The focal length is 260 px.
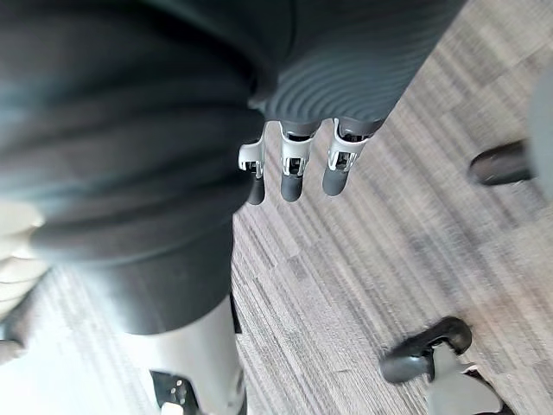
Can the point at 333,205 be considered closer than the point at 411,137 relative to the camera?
No

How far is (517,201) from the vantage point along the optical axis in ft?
1.58

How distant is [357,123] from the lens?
0.13 meters

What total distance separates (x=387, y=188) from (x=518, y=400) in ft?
1.64

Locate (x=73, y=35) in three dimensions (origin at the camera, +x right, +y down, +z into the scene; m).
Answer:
(-0.026, -0.024, 0.034)

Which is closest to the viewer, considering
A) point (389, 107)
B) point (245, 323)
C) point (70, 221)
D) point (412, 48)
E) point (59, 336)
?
point (70, 221)

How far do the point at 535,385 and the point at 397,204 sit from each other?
43.7 cm

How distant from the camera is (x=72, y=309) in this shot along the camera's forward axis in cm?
126.6

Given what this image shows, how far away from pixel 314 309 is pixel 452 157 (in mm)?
464

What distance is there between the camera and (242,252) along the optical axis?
76.5cm

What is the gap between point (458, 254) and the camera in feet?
1.74

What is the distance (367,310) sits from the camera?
0.62m

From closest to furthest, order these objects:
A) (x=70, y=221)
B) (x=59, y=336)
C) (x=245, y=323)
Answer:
(x=70, y=221) → (x=245, y=323) → (x=59, y=336)

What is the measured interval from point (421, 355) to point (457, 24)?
2.183ft

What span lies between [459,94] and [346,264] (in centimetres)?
41.7

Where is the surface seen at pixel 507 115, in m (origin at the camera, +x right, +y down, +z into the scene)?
(0.440, -0.190, 0.477)

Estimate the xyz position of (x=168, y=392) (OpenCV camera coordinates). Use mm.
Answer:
(-23, 40, 60)

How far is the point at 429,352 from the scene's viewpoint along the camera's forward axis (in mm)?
537

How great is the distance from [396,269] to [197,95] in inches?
24.55

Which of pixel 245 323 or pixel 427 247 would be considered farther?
pixel 245 323

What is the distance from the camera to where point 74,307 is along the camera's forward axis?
1.25 metres

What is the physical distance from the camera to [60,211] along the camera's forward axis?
4.5 centimetres

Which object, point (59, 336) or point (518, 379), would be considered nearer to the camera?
point (518, 379)
